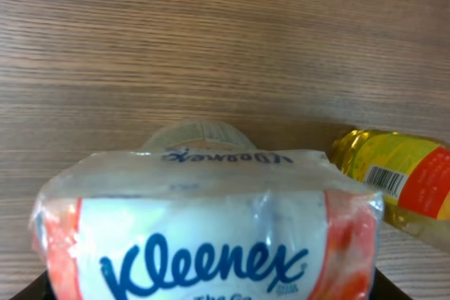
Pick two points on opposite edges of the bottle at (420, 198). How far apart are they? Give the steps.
Real size ≈ 6.1 cm
Edge pixels: (410, 234), (438, 141)
Size in pixels = √((438 − 410)² + (234 − 141)²) = 97 px
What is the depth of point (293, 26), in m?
0.23
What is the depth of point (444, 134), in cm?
27.2
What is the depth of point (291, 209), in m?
0.05
